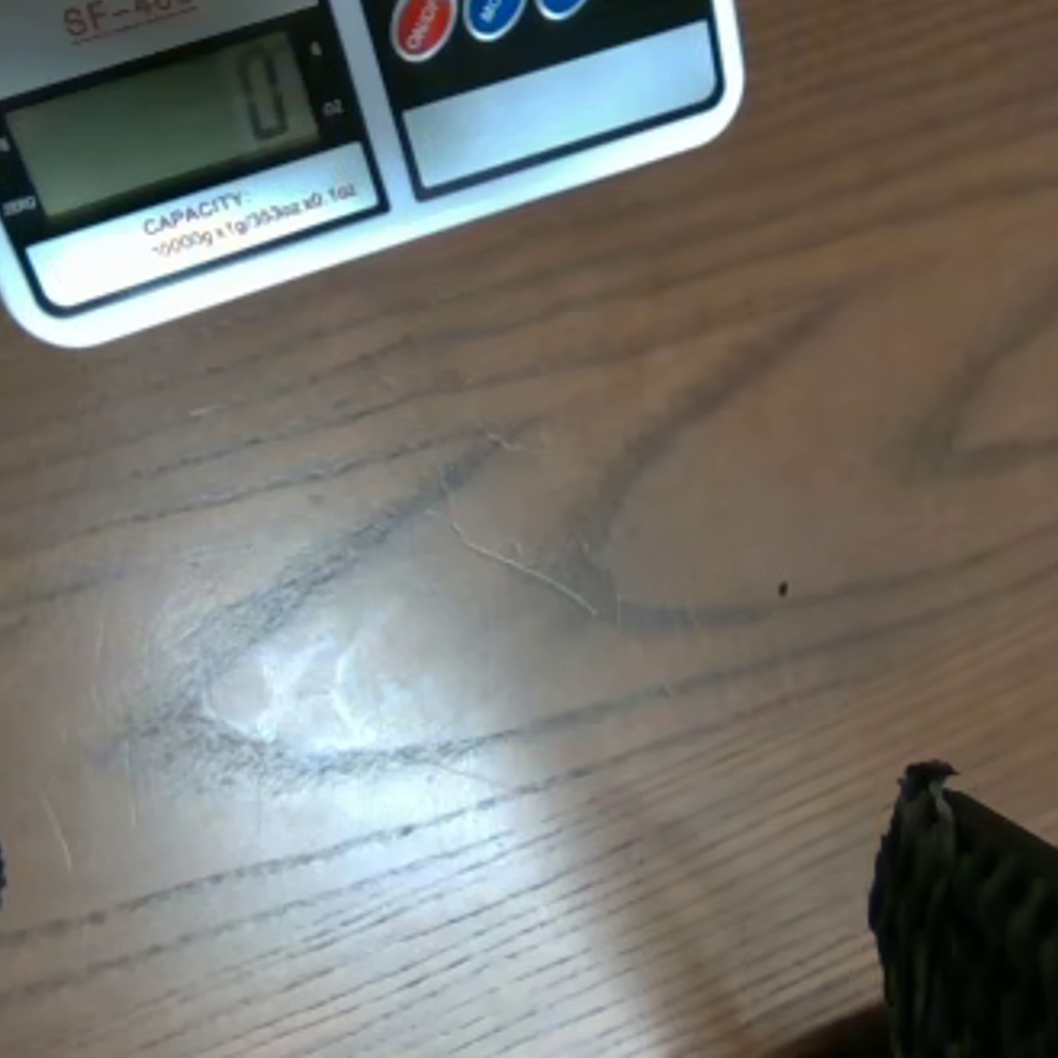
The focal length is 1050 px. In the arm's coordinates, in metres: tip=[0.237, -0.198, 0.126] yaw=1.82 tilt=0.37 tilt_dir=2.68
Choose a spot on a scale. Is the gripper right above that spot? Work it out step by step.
Scale: pixel (239, 91)
Going straight down, the gripper lands at: (288, 526)
Offset right in the picture ~ -0.010 m
Offset up in the picture ~ 0.085 m
Picture right, in the arm's axes = (cos(yaw), sin(yaw)) = (cos(1.82), sin(1.82)) = (-0.247, 0.969)
Picture up, in the arm's axes = (-sin(yaw), cos(yaw)) = (-0.969, -0.247)
Move = offset right * picture right + offset up * picture up = -0.010 * (-0.247, 0.969) + 0.085 * (-0.969, -0.247) = (-0.080, -0.031) m
Target = tip + move = (0.237, -0.198) + (-0.080, -0.031) = (0.157, -0.229) m
Length of the move = sqrt((-0.080)**2 + (-0.031)**2) = 0.086 m
Lined up (within 0.02 m)? 0.086 >= 0.02, so no
